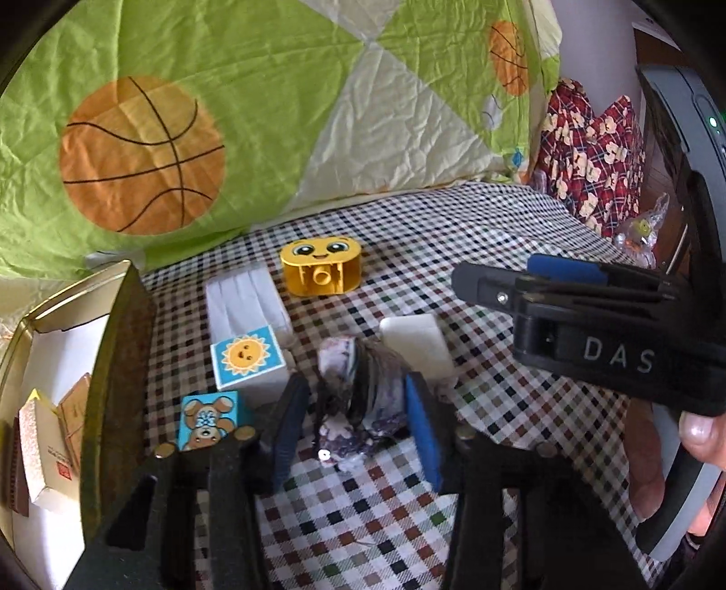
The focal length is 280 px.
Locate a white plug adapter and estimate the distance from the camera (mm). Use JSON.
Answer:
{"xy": [415, 344], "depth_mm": 151}

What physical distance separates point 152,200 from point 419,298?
23.9 centimetres

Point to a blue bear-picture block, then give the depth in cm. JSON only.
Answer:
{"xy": [209, 419], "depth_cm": 10.7}

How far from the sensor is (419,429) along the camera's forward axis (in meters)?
0.088

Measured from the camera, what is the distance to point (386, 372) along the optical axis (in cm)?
11.5

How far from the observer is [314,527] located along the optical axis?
9.8cm

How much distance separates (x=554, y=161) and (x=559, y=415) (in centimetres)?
64.5

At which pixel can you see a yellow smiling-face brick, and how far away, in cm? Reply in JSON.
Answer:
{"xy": [320, 266], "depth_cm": 20.2}

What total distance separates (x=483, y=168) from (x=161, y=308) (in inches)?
19.39

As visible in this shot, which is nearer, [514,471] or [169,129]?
[514,471]

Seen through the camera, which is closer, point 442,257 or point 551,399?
point 551,399

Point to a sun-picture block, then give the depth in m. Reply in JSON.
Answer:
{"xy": [247, 358], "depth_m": 0.134}

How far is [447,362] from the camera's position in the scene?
0.143 m

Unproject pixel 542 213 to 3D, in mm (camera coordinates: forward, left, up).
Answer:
(345, -297, 152)

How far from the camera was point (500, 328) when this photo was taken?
0.603ft

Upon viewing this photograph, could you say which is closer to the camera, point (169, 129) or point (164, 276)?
point (169, 129)

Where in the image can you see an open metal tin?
[113, 317]

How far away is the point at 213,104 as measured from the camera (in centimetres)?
16.0

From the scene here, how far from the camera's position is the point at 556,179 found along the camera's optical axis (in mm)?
478

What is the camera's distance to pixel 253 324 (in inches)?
6.63

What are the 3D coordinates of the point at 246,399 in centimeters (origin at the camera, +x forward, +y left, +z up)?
(13.0, 5.6, -4.6)

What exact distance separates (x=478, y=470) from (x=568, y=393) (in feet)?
0.457
